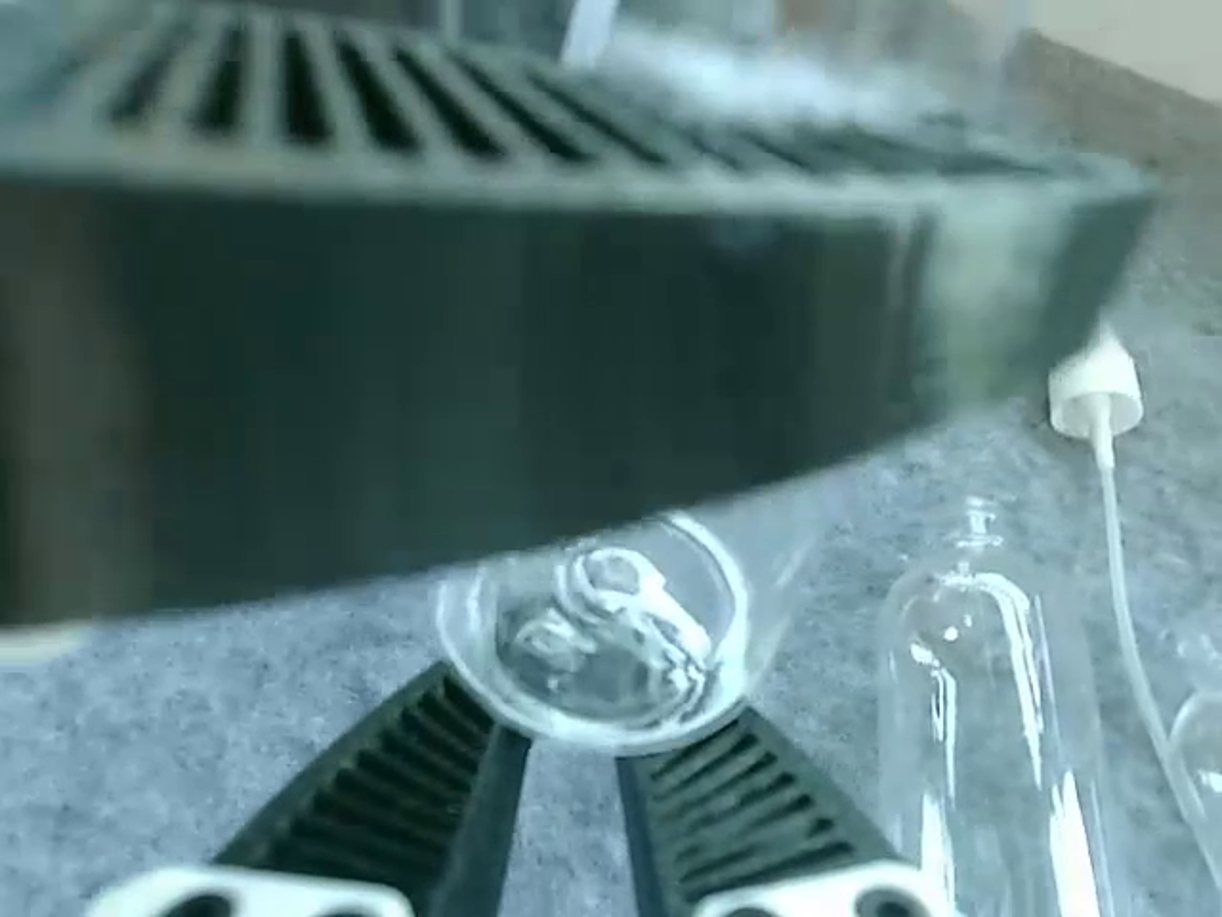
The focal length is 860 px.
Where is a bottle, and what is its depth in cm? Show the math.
Position in the image: (990, 734)
Edges: (881, 731), (1095, 700)
Span in pixels = √((1095 − 881)² + (731 − 700)²) = 216 px
Physical span ≈ 5.2 cm
Distance from the camera = focal length × physical span ÷ span in pixels = 860 × 5.2 ÷ 216 = 20.7 cm
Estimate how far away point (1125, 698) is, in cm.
20.0
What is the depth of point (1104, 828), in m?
0.182
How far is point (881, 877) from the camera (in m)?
0.076
